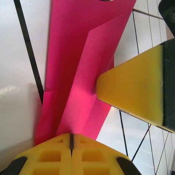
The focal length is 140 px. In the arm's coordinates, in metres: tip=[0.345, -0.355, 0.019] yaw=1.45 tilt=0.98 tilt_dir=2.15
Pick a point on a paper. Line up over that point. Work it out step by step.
Paper: pixel (77, 62)
Going straight down, the gripper lands at: (61, 138)
Offset right in the picture ≈ 0.004 m
Offset up in the picture ≈ 0.053 m
Picture right, in the arm's axes = (cos(yaw), sin(yaw)) = (cos(1.45), sin(1.45)) = (0.121, 0.993)
Picture up, in the arm's axes = (-sin(yaw), cos(yaw)) = (-0.993, 0.121)
Move = offset right * picture right + offset up * picture up = 0.004 * (0.121, 0.993) + 0.053 * (-0.993, 0.121) = (-0.052, 0.010) m
Target = tip + move = (0.345, -0.355) + (-0.052, 0.010) = (0.293, -0.345) m
Length of the move = sqrt((-0.052)^2 + 0.010^2) = 0.053 m
Lined up before moving (within 0.02 m)? 0.053 >= 0.02, so no
